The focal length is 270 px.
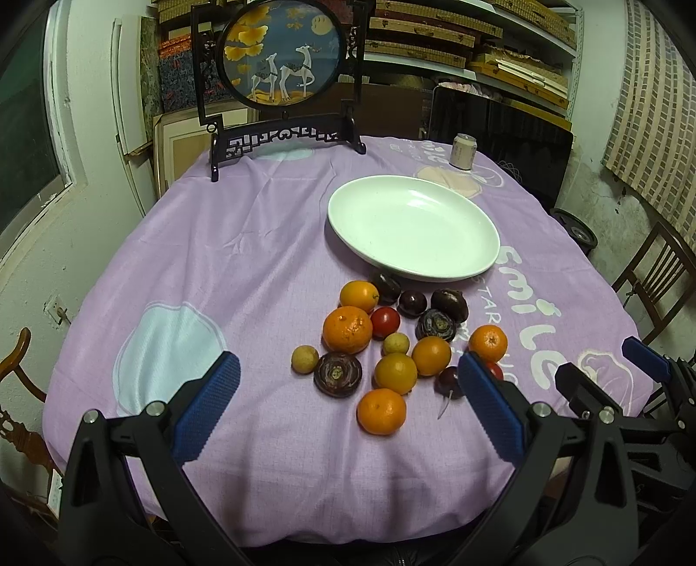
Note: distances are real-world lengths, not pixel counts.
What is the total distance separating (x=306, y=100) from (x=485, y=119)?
1.032m

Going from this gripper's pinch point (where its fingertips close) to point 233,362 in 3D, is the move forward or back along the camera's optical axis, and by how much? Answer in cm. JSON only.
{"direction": "back", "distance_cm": 2.5}

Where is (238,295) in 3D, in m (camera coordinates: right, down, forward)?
(-0.122, 0.021, 0.279)

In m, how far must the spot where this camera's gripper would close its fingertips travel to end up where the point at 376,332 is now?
0.122

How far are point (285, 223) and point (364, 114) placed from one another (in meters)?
1.070

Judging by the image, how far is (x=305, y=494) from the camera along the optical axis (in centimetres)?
14.5

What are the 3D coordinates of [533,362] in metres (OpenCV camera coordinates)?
(0.209, 0.096, 0.238)

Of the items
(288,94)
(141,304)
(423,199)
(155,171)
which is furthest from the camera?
(155,171)

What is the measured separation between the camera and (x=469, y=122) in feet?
3.583

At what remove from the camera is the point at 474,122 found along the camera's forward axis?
3.558 feet

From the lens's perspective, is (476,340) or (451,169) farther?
(451,169)

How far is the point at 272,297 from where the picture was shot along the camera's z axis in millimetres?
278

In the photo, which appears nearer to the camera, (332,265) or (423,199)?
(332,265)

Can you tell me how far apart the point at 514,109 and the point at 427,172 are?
1039 mm

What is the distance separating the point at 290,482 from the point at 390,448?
0.082 metres

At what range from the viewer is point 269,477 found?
152mm

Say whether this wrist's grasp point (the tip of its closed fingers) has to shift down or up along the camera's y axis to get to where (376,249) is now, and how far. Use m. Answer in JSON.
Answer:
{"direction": "up", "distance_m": 0.071}

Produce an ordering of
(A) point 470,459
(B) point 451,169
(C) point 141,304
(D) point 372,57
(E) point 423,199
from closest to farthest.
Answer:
(A) point 470,459 < (C) point 141,304 < (E) point 423,199 < (B) point 451,169 < (D) point 372,57

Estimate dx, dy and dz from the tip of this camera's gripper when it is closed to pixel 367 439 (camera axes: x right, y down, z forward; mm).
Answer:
(16, 94, 54)

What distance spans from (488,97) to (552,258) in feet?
4.216

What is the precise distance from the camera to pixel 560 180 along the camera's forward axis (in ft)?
3.994

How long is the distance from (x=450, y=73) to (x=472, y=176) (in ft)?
3.096

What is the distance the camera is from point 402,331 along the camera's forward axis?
0.877ft

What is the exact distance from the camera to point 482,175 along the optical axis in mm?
600

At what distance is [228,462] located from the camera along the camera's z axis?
0.157 metres

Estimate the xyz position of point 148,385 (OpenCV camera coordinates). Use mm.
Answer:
(-187, 101, 183)

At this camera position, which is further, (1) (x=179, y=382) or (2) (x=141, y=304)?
(2) (x=141, y=304)
